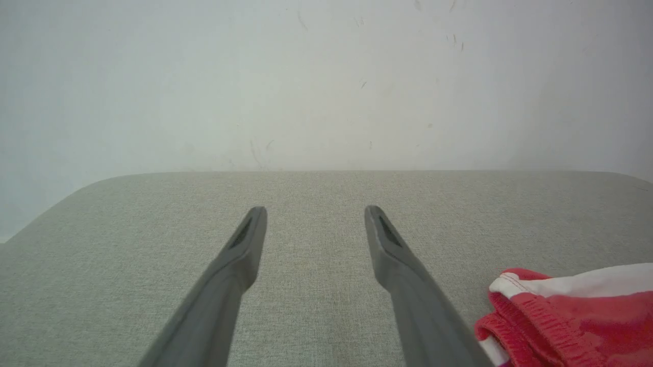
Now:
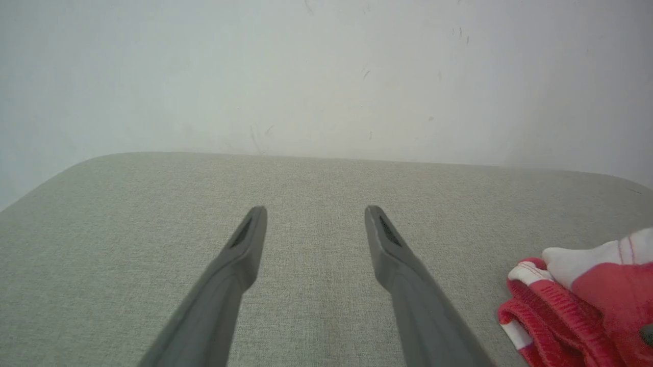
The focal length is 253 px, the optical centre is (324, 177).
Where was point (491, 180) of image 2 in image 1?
[495, 186]
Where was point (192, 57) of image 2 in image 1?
[190, 77]
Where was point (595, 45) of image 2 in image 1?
[591, 44]
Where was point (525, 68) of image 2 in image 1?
[522, 70]
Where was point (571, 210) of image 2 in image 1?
[578, 214]
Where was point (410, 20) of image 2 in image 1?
[404, 30]
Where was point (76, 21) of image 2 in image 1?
[75, 48]
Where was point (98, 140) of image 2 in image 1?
[101, 163]
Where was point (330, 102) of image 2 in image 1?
[329, 114]
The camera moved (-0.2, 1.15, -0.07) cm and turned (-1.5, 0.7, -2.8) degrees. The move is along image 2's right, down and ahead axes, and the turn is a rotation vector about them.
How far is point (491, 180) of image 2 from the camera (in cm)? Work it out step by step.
In image 1: (495, 186)
Lens distortion: small
Corrected for the turn = (495, 186) rotated by (1.5, -0.7, 2.8) degrees = (490, 188)
Parallax in y = 188 - 180 = 8 px, too small to triangulate
Depth by eye ~ 38.5 cm
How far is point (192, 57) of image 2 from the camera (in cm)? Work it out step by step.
In image 1: (190, 77)
Lens distortion: small
Corrected for the turn = (190, 77) rotated by (1.5, -0.7, 2.8) degrees = (190, 62)
Parallax in y = 62 - 57 = 5 px, too small to triangulate
Depth by eye ~ 47.7 cm
